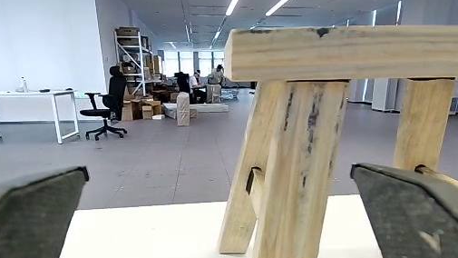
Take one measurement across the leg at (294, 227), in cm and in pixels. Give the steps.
Real size ≈ 3.2 cm
Endpoints: (259, 221), (320, 232)
Apparent size = √((320 − 259)² + (232 − 221)²) = 62 px
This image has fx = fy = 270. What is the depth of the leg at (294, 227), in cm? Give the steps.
Depth = focal length × real size ÷ apparent size = 270 × 3.2 ÷ 62 = 13.9 cm
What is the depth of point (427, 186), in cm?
6.4
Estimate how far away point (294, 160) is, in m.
0.131
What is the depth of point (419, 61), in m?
0.120
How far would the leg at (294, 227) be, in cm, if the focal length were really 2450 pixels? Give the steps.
Depth = focal length × real size ÷ apparent size = 2450 × 3.2 ÷ 62 = 126.5 cm
